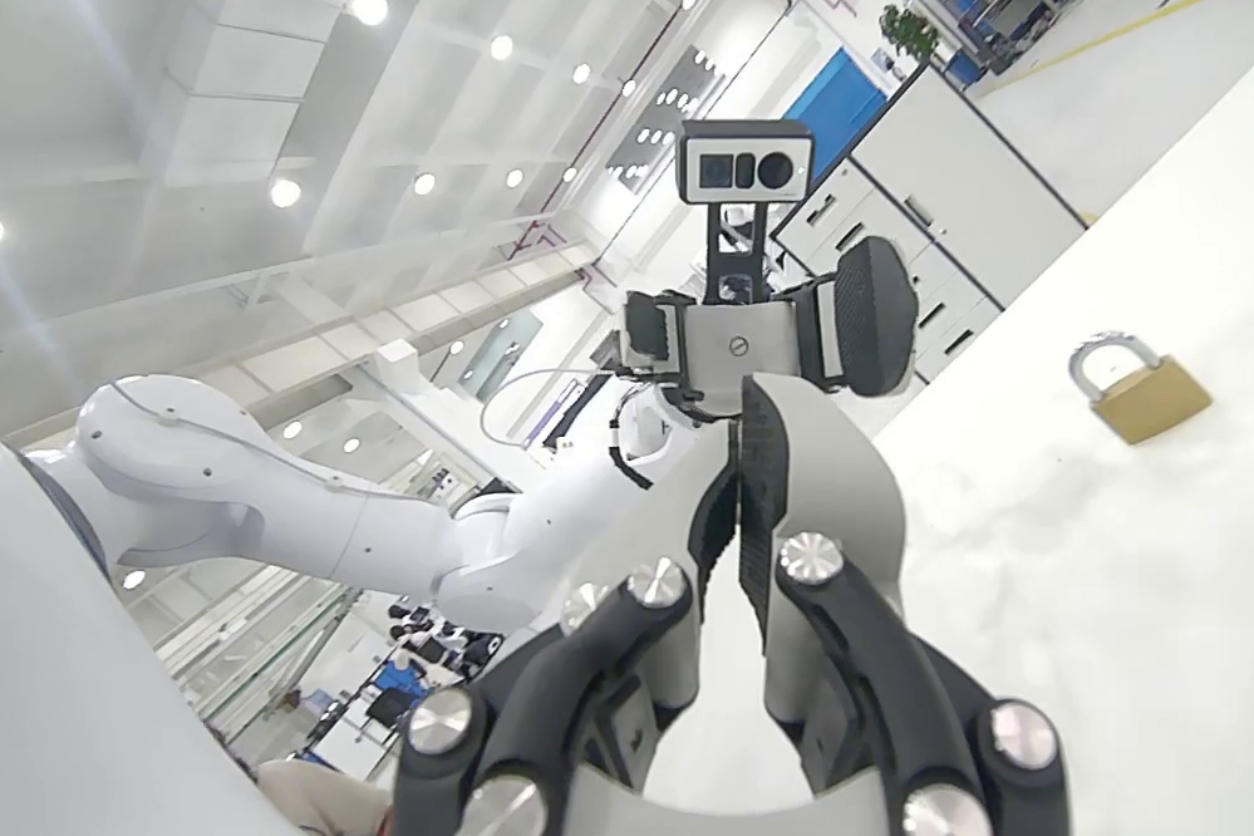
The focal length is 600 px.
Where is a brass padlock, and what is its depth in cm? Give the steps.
Location: (1161, 393)
Opposite edges: (1101, 418), (1163, 356)
Apparent span = √((1163 − 1101)² + (418 − 356)²) = 88 px
Real span ≈ 4.1 cm
Distance = focal length × real span ÷ apparent span = 600 × 4.1 ÷ 88 = 28.0 cm
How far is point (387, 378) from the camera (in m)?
5.113
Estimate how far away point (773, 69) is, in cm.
592.0
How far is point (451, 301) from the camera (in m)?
5.894
